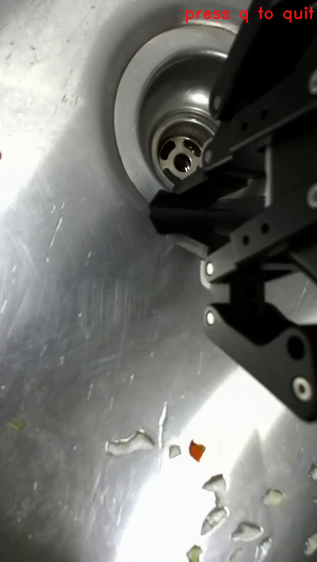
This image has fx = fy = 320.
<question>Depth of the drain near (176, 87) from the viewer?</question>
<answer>181mm</answer>
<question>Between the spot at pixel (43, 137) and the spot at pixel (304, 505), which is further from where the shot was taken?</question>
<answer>the spot at pixel (304, 505)</answer>
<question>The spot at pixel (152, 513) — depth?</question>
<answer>159mm</answer>
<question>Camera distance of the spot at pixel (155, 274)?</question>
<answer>164mm</answer>
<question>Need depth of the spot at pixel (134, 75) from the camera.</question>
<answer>165mm</answer>
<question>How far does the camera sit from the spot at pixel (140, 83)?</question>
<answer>167mm</answer>
